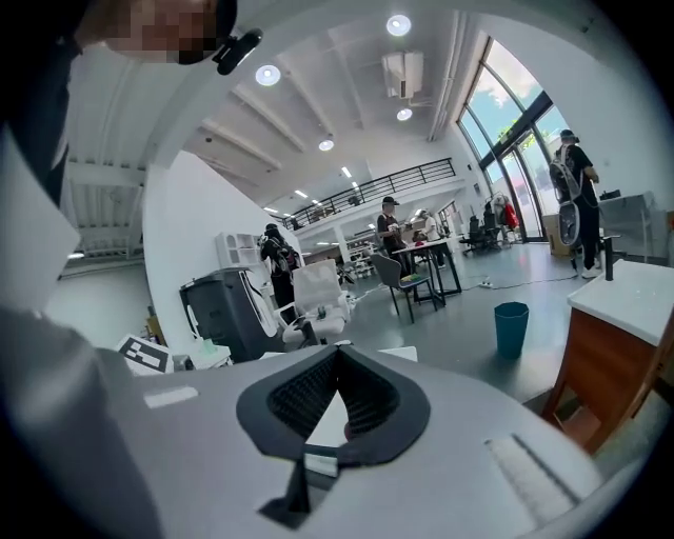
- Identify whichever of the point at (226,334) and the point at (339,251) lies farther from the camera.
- The point at (339,251).
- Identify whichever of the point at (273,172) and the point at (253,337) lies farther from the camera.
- The point at (273,172).
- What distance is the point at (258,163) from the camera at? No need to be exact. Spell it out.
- Five hundred forty-eight centimetres.
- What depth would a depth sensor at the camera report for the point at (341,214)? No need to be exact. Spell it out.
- Six hundred eleven centimetres.
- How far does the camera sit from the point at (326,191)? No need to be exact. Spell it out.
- Six hundred forty-four centimetres.
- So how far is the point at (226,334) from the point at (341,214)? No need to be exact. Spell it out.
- Five hundred seventy-five centimetres.
